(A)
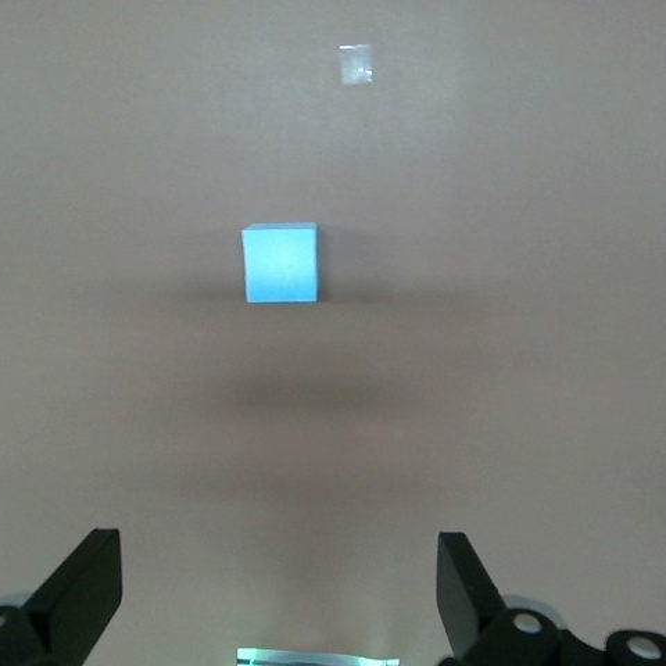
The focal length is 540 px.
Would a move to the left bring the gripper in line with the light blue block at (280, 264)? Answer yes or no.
Yes.
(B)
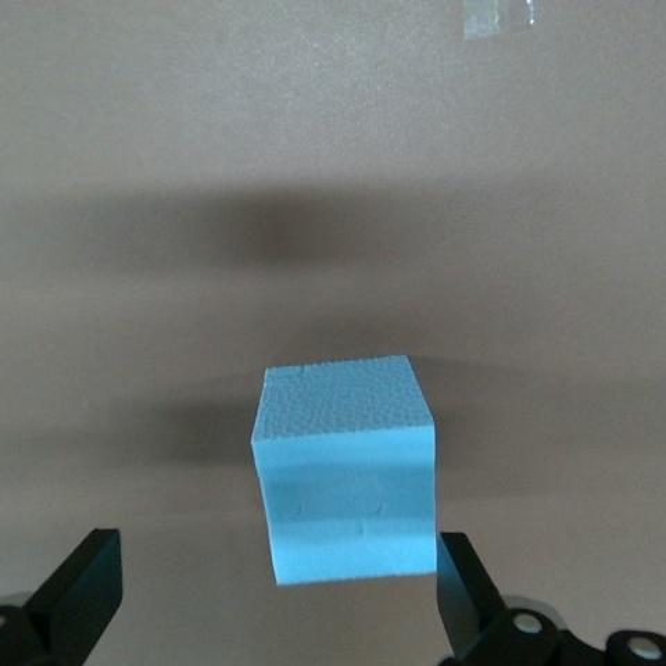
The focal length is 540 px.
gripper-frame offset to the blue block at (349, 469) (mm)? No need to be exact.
21 right, 18 up, 14 forward
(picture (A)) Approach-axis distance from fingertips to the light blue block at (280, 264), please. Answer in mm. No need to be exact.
292
